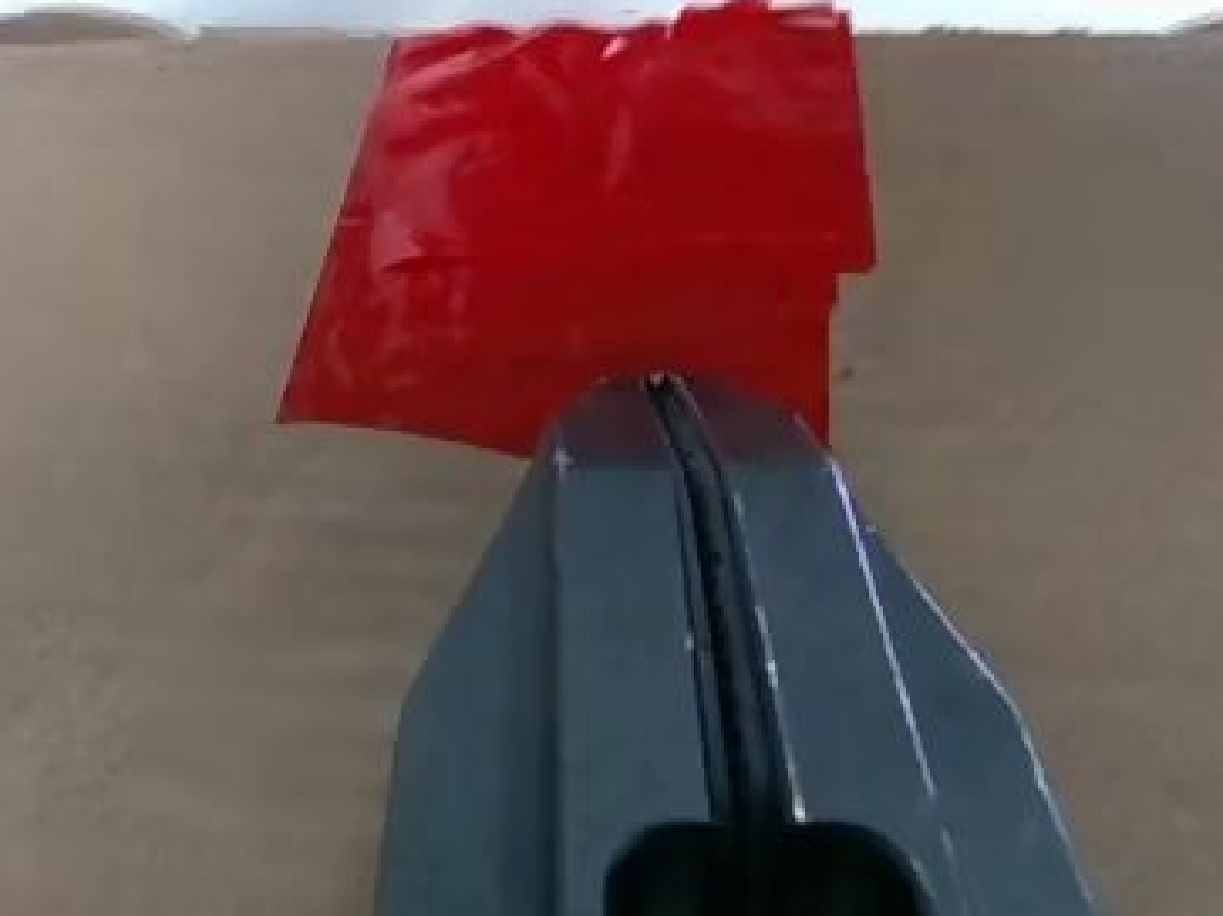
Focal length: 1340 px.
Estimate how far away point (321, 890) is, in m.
0.088
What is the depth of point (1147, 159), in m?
0.128
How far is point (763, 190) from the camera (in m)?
0.120
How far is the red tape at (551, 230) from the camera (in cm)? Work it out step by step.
Actual size: about 4.9 cm
Edge pixels: (331, 243), (870, 212)
Apparent size = sqrt((870 - 331)^2 + (243 - 212)^2) = 540 px
Depth = focal length * actual size / apparent size = 1340 * 4.9 / 540 = 12.2 cm
